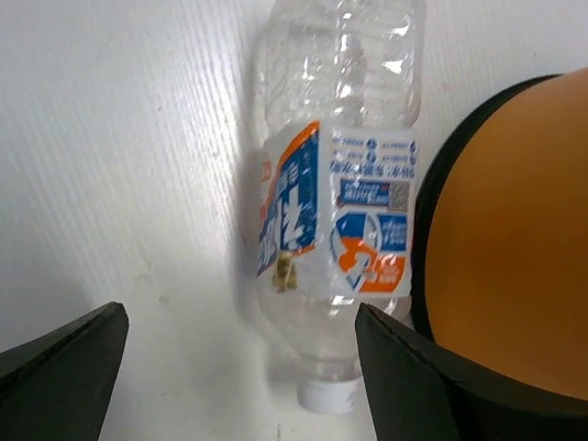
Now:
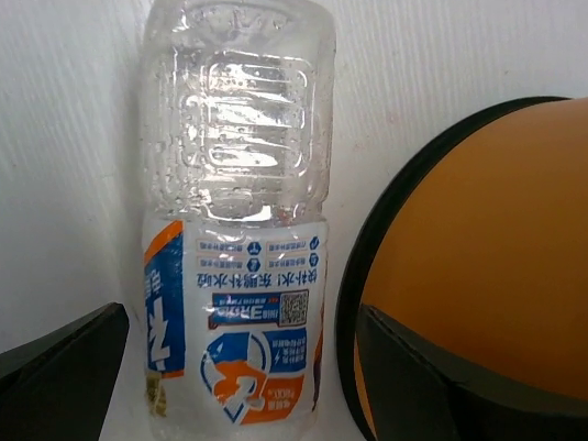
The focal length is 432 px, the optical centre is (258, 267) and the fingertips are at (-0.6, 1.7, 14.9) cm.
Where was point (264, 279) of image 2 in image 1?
[378, 169]
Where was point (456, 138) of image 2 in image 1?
[499, 101]
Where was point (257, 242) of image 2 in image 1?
[374, 139]
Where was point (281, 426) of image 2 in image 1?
[389, 299]
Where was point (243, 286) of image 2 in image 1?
[363, 174]
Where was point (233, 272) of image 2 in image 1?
[356, 161]
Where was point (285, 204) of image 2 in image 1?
[392, 113]
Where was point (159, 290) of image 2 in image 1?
[296, 180]
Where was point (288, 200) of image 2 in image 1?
[395, 111]
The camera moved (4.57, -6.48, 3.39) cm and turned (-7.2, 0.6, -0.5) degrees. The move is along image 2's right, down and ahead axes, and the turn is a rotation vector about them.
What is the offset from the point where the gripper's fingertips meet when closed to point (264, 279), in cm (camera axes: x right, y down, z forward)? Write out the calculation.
In image 1: (378, 169)
Lens distortion: small
With the camera's turn undone = (378, 169) rotated by (7.2, -0.6, 0.5) degrees = (379, 111)
Disparity in y = 111 − 279 = -168 px
Pixels from centre = 111 − 267 = -156 px
Depth = (focal length × move down − pixels from centre × move ahead) ÷ disparity = (432 × (-6.48) − (-156) × 3.39) ÷ (-168) = (-2799.36 − (-528.84)) ÷ (-168) = -2270.52 ÷ (-168) = 13.5 cm
Right of the camera = (x − centre x) × depth ÷ focal length = (264 − 258) × 13.5 ÷ 432 = 0.2 cm
Down from the camera = (y − centre y) × depth ÷ focal length = (279 − 267) × 13.5 ÷ 432 = 0.4 cm
Offset = (right, down, depth) − fingertips = (0.2, 0.4, 13.5) − (-0.6, 1.7, 14.9) = (0.8, -1.3, -1.4) cm
Between the fingers? no
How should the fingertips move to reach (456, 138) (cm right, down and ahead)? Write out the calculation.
In image 1: (499, 101)
Lens distortion: small
With the camera's turn undone = (499, 101) rotated by (7.2, -0.6, 0.5) degrees = (509, 39)
Disparity in y = 39 − 138 = -99 px
Pixels from centre = 39 − 267 = -228 px
Depth = (focal length × move down − pixels from centre × move ahead) ÷ disparity = (432 × (-6.48) − (-228) × 3.39) ÷ (-99) = (-2799.36 − (-772.92)) ÷ (-99) = -2026.44 ÷ (-99) = 20.5 cm
Right of the camera = (x − centre x) × depth ÷ focal length = (456 − 258) × 20.5 ÷ 432 = 9.4 cm
Down from the camera = (y − centre y) × depth ÷ focal length = (138 − 267) × 20.5 ÷ 432 = -6.1 cm
Offset = (right, down, depth) − fingertips = (9.4, -6.1, 20.5) − (-0.6, 1.7, 14.9) = (10.0, -7.8, 5.6) cm
Between the fingers? no
